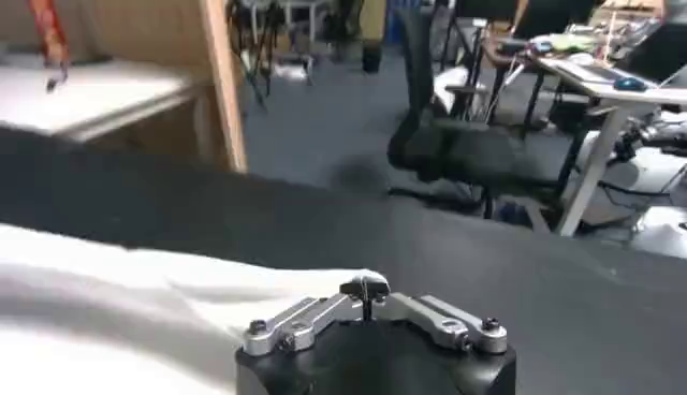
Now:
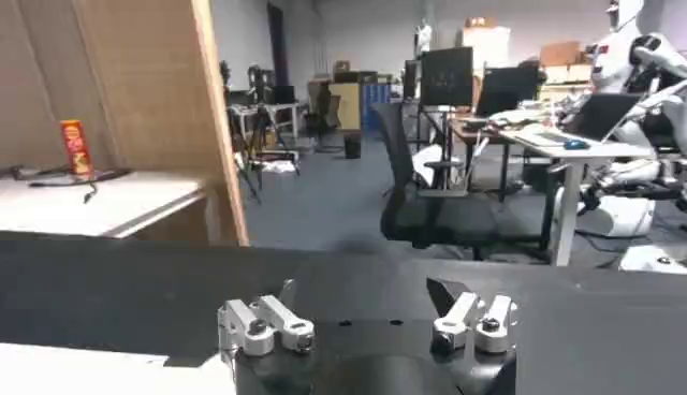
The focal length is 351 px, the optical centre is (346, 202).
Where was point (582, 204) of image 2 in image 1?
[614, 154]
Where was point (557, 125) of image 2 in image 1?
[608, 58]
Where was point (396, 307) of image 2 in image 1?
[381, 273]
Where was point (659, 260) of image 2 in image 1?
[681, 224]
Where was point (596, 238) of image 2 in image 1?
[615, 191]
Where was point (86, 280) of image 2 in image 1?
[16, 189]
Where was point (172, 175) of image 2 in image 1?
[157, 69]
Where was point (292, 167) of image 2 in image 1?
[304, 76]
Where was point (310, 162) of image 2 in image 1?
[324, 71]
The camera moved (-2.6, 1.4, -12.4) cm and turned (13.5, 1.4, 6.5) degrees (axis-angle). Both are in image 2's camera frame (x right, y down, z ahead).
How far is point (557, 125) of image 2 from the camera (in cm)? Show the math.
Same point in image 1: (608, 58)
Lens distortion: small
With the camera's turn undone = (608, 58) rotated by (-13.5, -1.4, -6.5) degrees = (565, 124)
Disparity in x = 565 - 557 = 8 px, too small to triangulate
Estimated depth ≈ 199.4 cm
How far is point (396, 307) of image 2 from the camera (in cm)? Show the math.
Same point in image 1: (381, 273)
Lens distortion: small
With the camera's turn undone = (381, 273) rotated by (-13.5, -1.4, -6.5) degrees = (388, 360)
Disparity in y = 360 - 307 = 53 px
Pixels from centre = 360 - 202 = 158 px
Depth = (focal length × move down - pixels from centre × move ahead) / disparity = (351 × 1.4 - 158 × (-12.4)) / 53 = (491.4 - (-1959.2)) / 53 = 2450.6 / 53 = 46.2 cm
